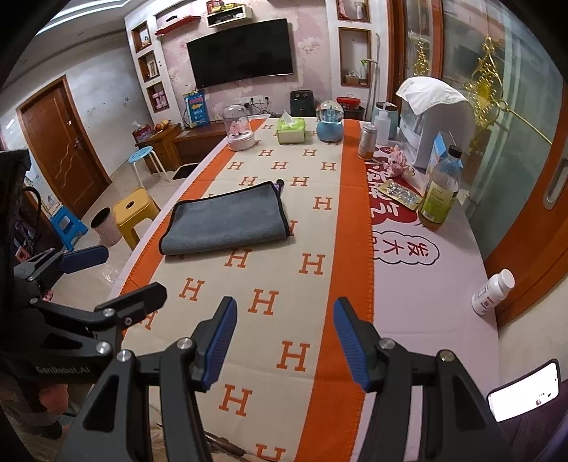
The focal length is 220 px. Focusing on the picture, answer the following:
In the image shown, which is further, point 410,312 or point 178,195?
point 178,195

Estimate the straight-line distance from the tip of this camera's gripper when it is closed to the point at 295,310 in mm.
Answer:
235

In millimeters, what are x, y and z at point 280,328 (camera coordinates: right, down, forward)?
(-8, 136, 335)

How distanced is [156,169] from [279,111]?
1.67 meters

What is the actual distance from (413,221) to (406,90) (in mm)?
480

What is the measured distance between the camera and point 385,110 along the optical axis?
61.2 centimetres

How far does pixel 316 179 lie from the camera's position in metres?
0.58

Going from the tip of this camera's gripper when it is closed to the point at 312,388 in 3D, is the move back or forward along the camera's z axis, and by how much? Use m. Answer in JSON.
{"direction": "forward", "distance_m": 0.138}

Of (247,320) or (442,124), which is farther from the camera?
(442,124)

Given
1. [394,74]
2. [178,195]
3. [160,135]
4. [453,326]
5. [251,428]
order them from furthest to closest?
[160,135]
[394,74]
[178,195]
[453,326]
[251,428]

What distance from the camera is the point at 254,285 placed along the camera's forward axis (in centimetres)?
38.9

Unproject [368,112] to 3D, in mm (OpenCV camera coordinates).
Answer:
(791, -1250, 1678)

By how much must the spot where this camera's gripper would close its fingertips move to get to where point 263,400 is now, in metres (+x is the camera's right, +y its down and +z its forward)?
(-0.033, 0.194, 0.132)

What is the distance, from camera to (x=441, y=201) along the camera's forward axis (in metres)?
0.37

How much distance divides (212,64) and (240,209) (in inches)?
87.10

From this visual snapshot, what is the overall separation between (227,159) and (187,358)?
746 mm

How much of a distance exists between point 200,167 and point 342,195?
1.652 ft

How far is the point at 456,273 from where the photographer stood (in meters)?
0.35

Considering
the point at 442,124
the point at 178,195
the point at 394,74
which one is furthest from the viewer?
the point at 394,74

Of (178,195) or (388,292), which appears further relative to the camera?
(178,195)

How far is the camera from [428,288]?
0.34 meters

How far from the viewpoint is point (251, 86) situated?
1835mm

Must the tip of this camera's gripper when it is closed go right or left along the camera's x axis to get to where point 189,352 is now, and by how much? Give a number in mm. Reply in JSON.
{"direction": "left", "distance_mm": 38}

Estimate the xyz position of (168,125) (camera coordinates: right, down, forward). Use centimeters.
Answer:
(-142.7, -144.6, 208.1)

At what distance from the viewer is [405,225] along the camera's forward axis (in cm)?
44.6

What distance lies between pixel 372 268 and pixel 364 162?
393mm

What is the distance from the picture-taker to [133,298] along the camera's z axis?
10.5 centimetres
